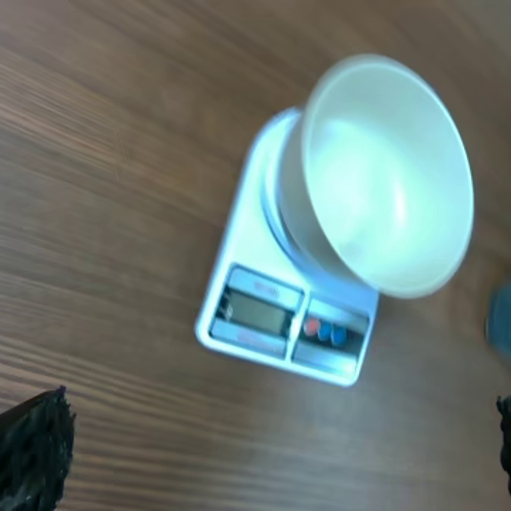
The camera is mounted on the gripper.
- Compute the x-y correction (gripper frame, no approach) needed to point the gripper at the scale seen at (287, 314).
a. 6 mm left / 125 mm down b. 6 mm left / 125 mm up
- a.
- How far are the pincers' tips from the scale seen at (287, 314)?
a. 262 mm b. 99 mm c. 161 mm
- a.
